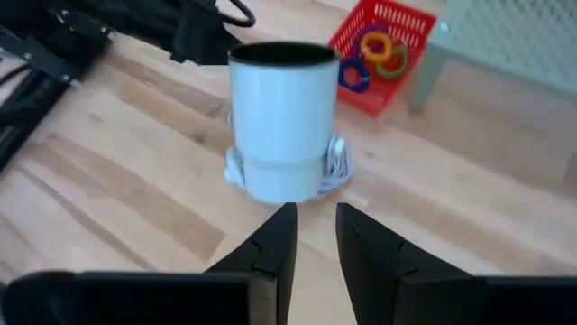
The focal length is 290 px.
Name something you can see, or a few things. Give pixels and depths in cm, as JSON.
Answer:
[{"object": "red basket", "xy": [379, 50], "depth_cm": 42.6}]

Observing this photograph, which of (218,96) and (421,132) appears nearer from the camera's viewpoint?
(421,132)

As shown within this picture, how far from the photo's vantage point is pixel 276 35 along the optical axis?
1.582 feet

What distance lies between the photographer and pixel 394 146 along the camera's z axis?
0.40m

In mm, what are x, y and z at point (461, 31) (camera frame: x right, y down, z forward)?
(166, -128, 280)

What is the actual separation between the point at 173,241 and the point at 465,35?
16.73 inches

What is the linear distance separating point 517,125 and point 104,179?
1.963 feet

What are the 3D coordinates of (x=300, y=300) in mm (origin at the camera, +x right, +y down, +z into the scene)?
(15, 168, 361)

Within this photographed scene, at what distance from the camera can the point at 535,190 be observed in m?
0.35

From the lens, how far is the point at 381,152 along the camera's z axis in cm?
39.8

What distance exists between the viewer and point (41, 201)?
46.4 centimetres

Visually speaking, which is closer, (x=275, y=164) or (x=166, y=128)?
(x=275, y=164)

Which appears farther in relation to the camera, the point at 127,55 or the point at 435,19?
the point at 127,55

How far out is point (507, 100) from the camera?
0.39m

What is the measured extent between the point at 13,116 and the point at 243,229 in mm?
437

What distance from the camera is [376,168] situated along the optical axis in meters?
0.39

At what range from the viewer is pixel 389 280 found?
2.41 inches

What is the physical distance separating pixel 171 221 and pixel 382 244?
401 mm
